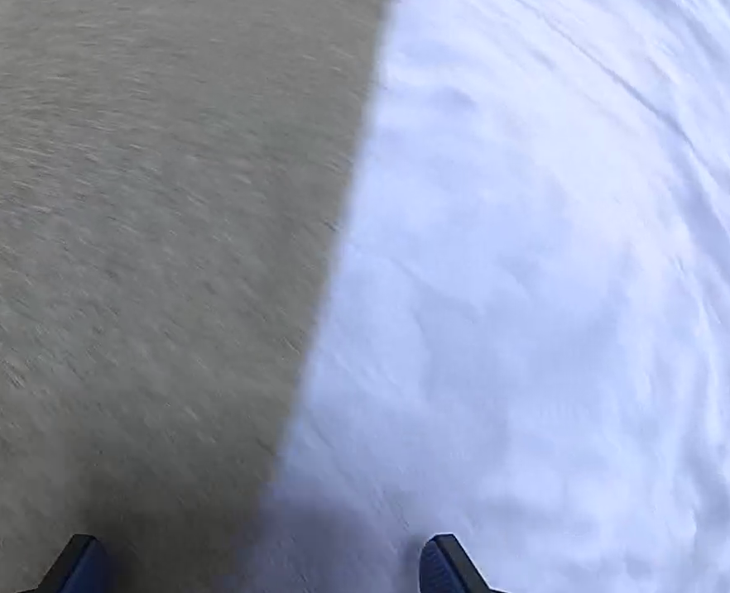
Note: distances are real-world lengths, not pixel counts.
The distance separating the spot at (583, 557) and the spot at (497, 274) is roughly 0.096 m.
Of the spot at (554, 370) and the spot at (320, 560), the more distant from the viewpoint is the spot at (554, 370).
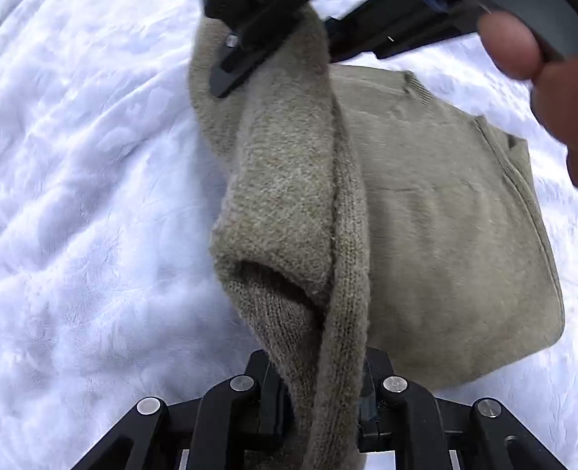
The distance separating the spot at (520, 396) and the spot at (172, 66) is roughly 0.486 m.
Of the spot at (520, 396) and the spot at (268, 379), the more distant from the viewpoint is the spot at (520, 396).
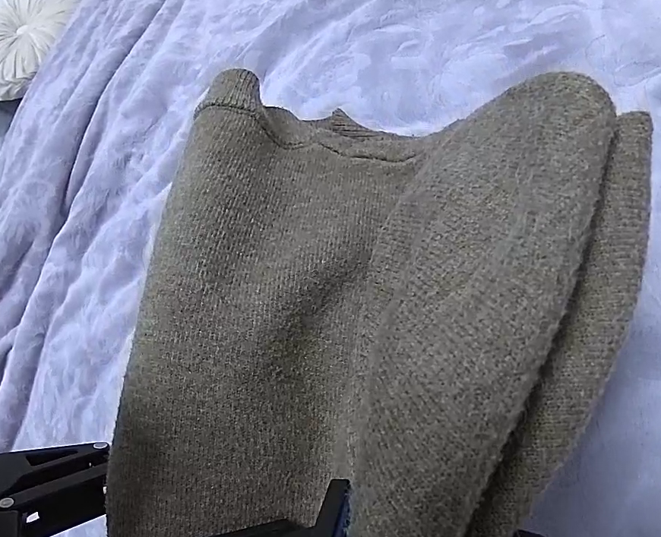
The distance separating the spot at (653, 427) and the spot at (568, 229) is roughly 0.136 m.
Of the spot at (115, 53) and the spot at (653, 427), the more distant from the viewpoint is the spot at (115, 53).
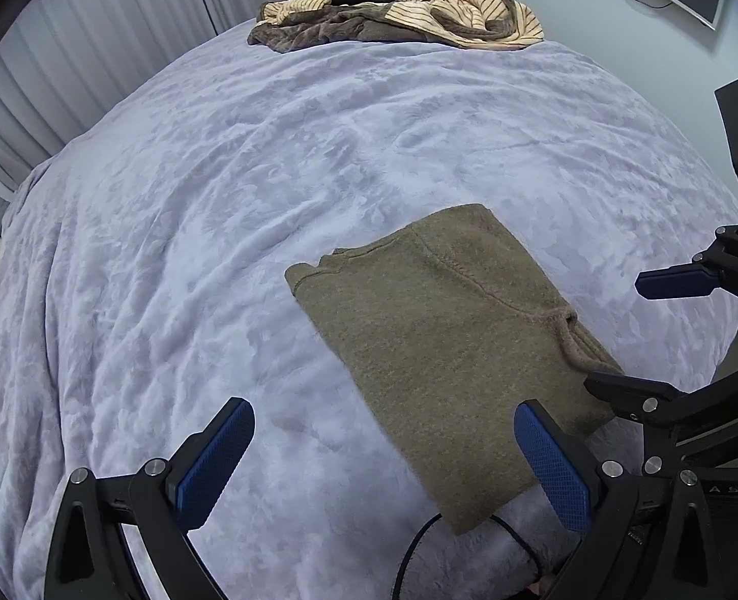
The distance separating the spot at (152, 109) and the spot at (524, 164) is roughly 1.064 m.
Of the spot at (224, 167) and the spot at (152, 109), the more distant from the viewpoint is the spot at (152, 109).
